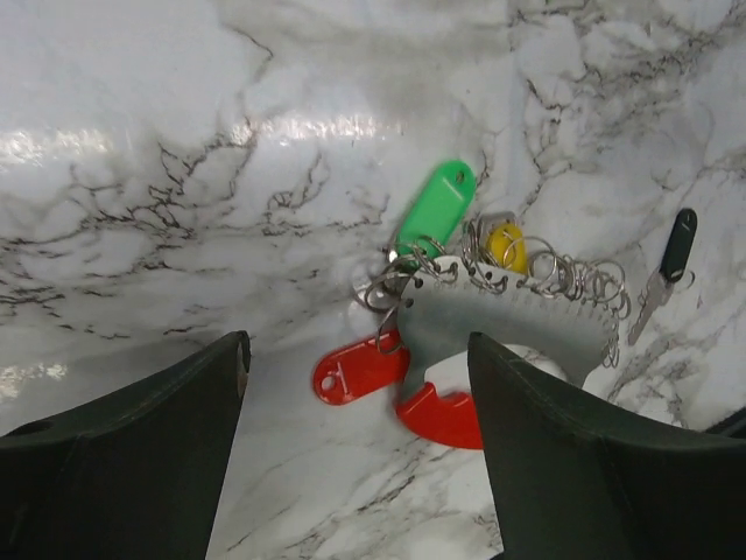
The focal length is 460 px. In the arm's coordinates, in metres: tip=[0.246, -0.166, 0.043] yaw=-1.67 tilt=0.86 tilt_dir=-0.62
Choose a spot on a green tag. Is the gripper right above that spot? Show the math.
Green tag: at (438, 209)
Going straight down, the gripper lands at: (320, 324)
Gap right in the image ≈ 0.050 m
Gap up in the image ≈ 0.043 m
Image right, in the arm's axes = (cos(yaw), sin(yaw)) = (cos(-1.67), sin(-1.67)) = (-0.099, -0.995)
Image up, in the arm's axes = (-sin(yaw), cos(yaw)) = (0.995, -0.099)
Move = gap right * image right + gap up * image up = 0.050 * (-0.099, -0.995) + 0.043 * (0.995, -0.099) = (0.038, -0.054) m
New position = tip + move = (0.246, -0.166) + (0.038, -0.054) = (0.284, -0.220) m
Distance to move = sqrt(0.038^2 + (-0.054)^2) = 0.066 m
Lined up (within 0.02 m)? 0.066 >= 0.02, so no
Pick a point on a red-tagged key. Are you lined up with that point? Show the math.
Red-tagged key: at (356, 370)
Going straight down, the gripper lands at: (320, 324)
Gap right in the image ≈ 0.014 m
Gap up in the image ≈ -0.021 m
Image right, in the arm's axes = (cos(yaw), sin(yaw)) = (cos(-1.67), sin(-1.67)) = (-0.099, -0.995)
Image up, in the arm's axes = (-sin(yaw), cos(yaw)) = (0.995, -0.099)
Move = gap right * image right + gap up * image up = 0.014 * (-0.099, -0.995) + (-0.021) * (0.995, -0.099) = (-0.022, -0.012) m
New position = tip + move = (0.246, -0.166) + (-0.022, -0.012) = (0.224, -0.178) m
Distance to move = sqrt((-0.022)^2 + (-0.012)^2) = 0.025 m
Lined up (within 0.02 m)? 0.025 >= 0.02, so no
